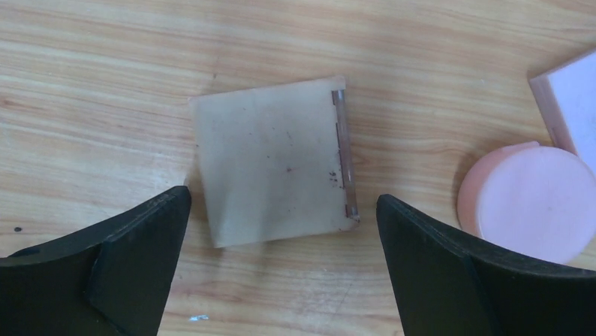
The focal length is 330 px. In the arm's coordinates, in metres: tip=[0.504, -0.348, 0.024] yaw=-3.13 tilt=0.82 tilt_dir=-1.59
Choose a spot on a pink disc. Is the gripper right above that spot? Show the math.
Pink disc: pixel (526, 202)
Where the gripper would land: (281, 199)
Error right in the image ≈ 0.103 m
Error up in the image ≈ 0.003 m
Image right, in the arm's axes = (cos(yaw), sin(yaw)) = (cos(-3.13), sin(-3.13)) = (-1.000, -0.012)
Image up, in the arm's axes = (-sin(yaw), cos(yaw)) = (0.012, -1.000)
Move = error right * image right + error up * image up = 0.103 * (-1.000, -0.012) + 0.003 * (0.012, -1.000) = (-0.103, -0.004) m
New position = tip + move = (0.504, -0.348) + (-0.103, -0.004) = (0.401, -0.352) m
Length of the move = sqrt((-0.103)^2 + (-0.004)^2) = 0.103 m
Lined up (within 0.02 m)? 0.103 >= 0.02, so no
